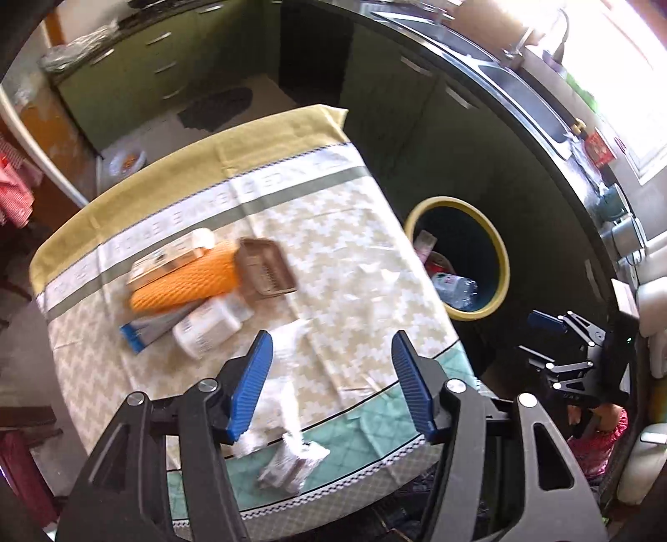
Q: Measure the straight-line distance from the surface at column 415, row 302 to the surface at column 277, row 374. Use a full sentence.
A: The surface at column 415, row 302 and the surface at column 277, row 374 sit about 19.1 centimetres from each other.
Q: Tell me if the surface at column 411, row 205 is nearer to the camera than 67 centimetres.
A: nope
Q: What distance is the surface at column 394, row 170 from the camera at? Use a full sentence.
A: The z-distance from the camera to the surface at column 394, row 170 is 94.7 centimetres.
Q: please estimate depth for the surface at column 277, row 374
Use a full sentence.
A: Seen from the camera, the surface at column 277, row 374 lies at a depth of 24.2 centimetres.
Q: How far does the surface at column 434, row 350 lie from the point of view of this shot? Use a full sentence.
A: From where the picture was taken, the surface at column 434, row 350 is about 30.1 centimetres away.
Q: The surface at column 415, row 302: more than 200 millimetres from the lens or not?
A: yep
